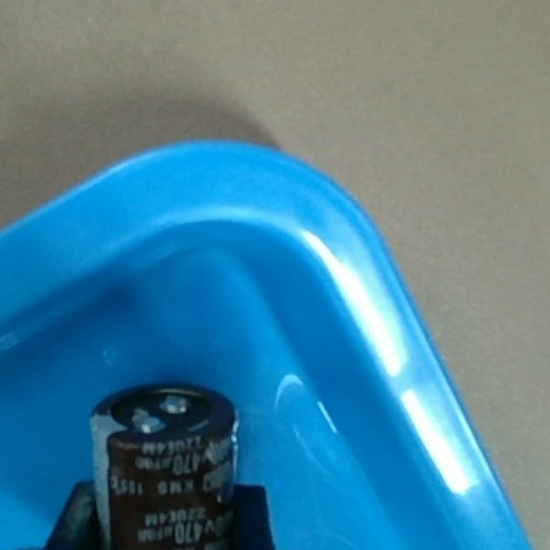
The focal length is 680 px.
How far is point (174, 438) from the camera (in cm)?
12.7
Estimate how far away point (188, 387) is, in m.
0.152
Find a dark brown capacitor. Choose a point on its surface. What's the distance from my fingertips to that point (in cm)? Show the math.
Where the fingertips would meet: pixel (167, 548), depth ~ 16.4 cm
Dark brown capacitor: pixel (167, 538), depth ~ 13.0 cm
Ahead = object depth - fingertip depth = 13.0 - 16.4 = -3.4 cm
Right of the fingertips ~ 0.2 cm
Down from the fingertips ~ -1.5 cm
Distance = sqrt(ahead**2 + right**2 + down**2) = sqrt((-3.4)**2 + 0.2**2 + (-1.5)**2) = 3.7 cm
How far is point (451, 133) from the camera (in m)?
0.150
